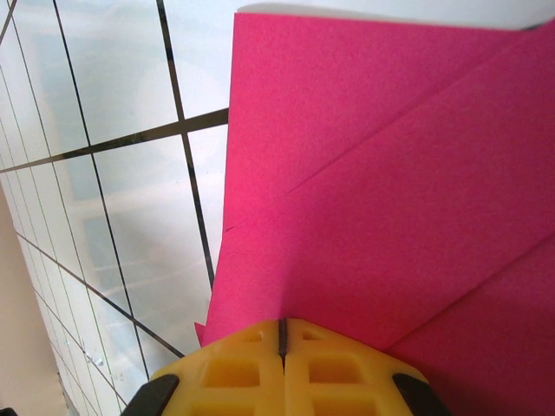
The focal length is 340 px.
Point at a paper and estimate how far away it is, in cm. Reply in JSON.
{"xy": [390, 179], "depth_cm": 6.2}
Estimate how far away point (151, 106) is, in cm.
11.9
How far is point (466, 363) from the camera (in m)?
0.060
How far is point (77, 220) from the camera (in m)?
0.238
